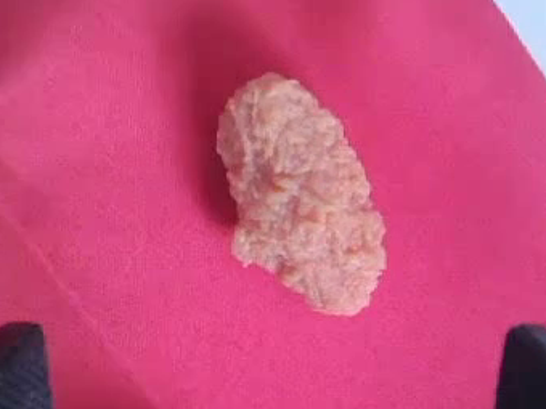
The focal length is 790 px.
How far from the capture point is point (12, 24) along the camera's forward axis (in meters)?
0.22

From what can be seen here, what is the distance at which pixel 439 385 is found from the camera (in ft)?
0.80

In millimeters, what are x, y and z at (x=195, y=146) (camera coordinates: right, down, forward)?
(-23, -17, 230)

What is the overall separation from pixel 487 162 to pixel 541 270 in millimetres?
37

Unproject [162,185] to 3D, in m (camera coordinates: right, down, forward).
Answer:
(-0.032, -0.006, 0.229)

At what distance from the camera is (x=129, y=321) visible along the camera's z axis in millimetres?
231

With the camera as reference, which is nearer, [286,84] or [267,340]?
[286,84]

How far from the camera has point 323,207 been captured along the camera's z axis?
212mm

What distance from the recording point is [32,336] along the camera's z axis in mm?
111

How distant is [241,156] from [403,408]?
3.69 inches

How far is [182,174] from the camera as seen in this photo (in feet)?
0.75

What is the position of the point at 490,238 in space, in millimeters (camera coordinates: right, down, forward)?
(65, 10, 239)

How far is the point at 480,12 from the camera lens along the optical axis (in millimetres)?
232

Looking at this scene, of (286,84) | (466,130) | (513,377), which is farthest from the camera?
(466,130)

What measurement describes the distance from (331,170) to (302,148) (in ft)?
0.03

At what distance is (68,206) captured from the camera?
22.6cm

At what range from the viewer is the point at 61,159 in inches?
8.84

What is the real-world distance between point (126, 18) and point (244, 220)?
0.222 ft

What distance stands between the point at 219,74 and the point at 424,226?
0.250 feet

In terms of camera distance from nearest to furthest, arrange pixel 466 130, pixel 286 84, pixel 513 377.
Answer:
pixel 513 377 → pixel 286 84 → pixel 466 130

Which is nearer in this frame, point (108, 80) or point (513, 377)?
point (513, 377)

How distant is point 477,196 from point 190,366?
0.10 m

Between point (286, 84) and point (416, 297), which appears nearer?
point (286, 84)
